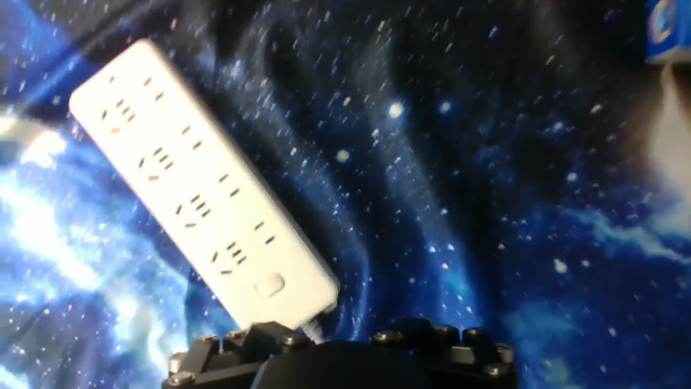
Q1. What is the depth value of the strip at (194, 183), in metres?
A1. 0.344 m

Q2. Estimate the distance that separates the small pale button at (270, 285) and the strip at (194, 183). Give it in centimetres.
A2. 9.0 cm

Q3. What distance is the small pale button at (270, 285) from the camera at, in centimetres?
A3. 34.7 cm

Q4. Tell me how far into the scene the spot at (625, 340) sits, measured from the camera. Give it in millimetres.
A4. 370 mm

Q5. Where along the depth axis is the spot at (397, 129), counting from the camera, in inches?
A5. 14.1 in

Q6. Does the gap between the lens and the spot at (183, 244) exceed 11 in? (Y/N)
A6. Y

